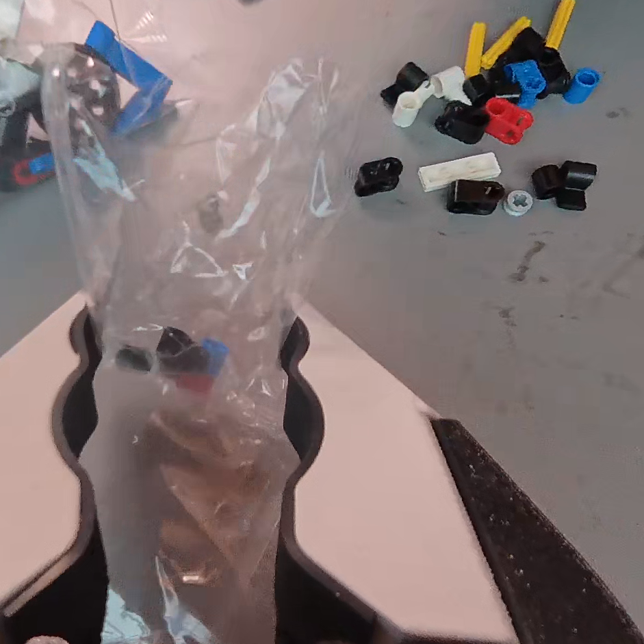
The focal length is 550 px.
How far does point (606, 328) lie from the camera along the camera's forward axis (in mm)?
184

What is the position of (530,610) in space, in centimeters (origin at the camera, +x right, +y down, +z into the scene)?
(2.3, 3.4, 7.0)

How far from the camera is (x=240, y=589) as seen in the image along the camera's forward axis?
0.475 feet

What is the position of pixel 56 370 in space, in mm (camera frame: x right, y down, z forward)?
(-50, 9, 95)

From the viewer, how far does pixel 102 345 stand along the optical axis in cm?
12.0

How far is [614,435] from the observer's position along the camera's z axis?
0.568ft

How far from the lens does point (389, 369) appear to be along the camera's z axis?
0.172 metres

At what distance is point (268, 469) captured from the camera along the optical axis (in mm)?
157

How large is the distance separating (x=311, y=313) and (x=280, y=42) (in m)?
0.133

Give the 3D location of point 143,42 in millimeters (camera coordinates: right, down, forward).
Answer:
(-70, -106, 207)

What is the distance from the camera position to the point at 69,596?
0.062m

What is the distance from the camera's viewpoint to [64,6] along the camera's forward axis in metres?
0.178

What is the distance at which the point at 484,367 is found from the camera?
17.6 centimetres
